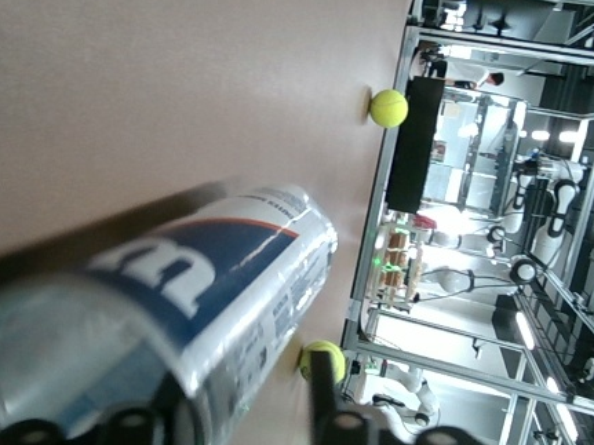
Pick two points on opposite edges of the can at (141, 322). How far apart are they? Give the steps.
Actual size ≈ 7.3 cm
Opposite edges: (61, 274), (256, 392)
Apparent size = sqrt((256 - 61)^2 + (392 - 274)^2) = 228 px
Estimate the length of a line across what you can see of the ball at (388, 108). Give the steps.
Actual size ≈ 6.6 cm
Opposite edges: (388, 90), (388, 127)
Apparent size = 127 - 90 = 37 px
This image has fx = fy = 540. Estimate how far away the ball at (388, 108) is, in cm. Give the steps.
Distance from the camera = focal length * actual size / apparent size = 540 * 6.6 / 37 = 96.3 cm
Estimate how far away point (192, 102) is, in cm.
25.5
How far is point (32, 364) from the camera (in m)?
0.146
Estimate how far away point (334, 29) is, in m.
0.531
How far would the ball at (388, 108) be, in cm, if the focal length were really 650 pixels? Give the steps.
Distance from the camera = focal length * actual size / apparent size = 650 * 6.6 / 37 = 115.9 cm
